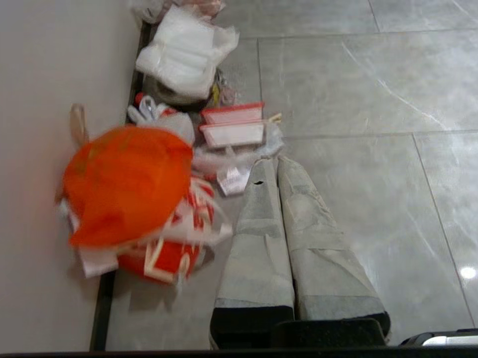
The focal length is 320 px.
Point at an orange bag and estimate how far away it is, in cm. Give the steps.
Pixel: (128, 172)
Edges: (64, 192), (190, 177)
Span in the image = √((190 - 64)² + (192 - 177)²) = 127 px
Actual span ≈ 19.9 cm
Depth = focal length × actual span / span in the image = 320 × 19.9 / 127 = 50.1 cm
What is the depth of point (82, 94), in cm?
64.7
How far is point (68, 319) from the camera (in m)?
0.56
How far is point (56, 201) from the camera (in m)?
0.54
